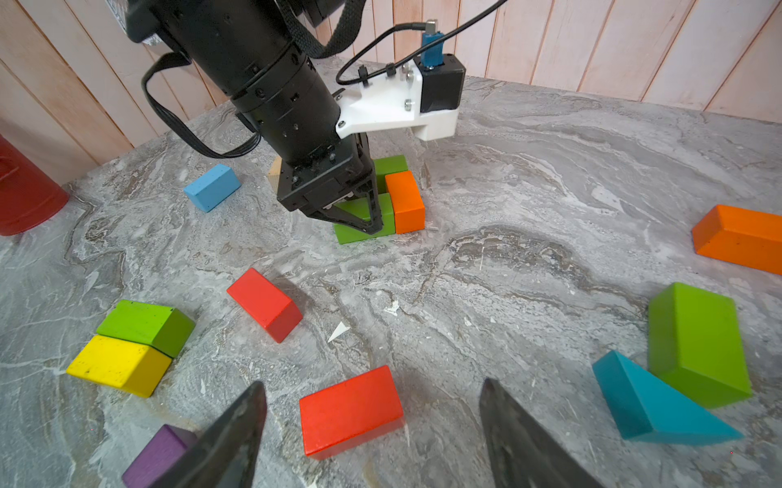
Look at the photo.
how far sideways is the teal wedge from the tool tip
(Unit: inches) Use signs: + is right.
5.8

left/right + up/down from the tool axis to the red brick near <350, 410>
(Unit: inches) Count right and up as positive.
[-0.6, -2.8]

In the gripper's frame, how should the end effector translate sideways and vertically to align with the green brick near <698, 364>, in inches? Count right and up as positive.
[7.2, -1.6]

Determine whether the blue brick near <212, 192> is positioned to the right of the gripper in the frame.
no

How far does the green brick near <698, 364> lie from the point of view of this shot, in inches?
6.1

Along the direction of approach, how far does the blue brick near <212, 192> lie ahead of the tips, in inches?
10.7

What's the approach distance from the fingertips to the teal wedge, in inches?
1.3

